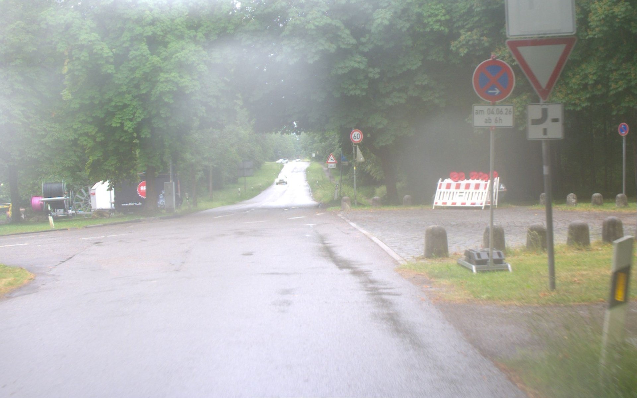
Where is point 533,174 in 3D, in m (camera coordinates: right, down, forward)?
(12.13, -1.12, 63.42)

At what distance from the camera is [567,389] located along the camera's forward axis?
7.40 meters

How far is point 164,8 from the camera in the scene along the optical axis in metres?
52.3

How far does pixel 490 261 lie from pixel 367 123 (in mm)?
39280

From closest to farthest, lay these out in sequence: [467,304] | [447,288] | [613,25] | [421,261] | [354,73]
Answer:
[467,304] → [447,288] → [421,261] → [613,25] → [354,73]

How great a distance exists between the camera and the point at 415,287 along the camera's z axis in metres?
14.5

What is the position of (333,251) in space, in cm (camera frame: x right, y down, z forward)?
(30, 102, 2062)

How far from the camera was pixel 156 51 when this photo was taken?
50123mm

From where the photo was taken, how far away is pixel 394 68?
5188 cm

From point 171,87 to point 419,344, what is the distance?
4055 centimetres

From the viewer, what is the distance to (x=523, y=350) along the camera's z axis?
29.6 feet

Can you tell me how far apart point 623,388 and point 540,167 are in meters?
57.7

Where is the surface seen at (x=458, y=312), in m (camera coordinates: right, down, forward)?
(1.52, 1.25, 12.13)

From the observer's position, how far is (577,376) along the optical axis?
7462 mm

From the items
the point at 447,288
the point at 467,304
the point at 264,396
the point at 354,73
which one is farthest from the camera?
the point at 354,73

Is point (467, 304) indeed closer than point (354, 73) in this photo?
Yes

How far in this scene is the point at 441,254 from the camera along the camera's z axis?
18.1m

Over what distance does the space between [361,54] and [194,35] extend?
7.85 metres

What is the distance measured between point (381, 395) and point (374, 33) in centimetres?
4589

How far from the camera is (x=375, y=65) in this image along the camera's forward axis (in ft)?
163

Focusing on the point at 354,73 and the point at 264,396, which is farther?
the point at 354,73

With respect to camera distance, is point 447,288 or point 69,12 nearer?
point 447,288

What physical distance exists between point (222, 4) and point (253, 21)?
6.11 feet
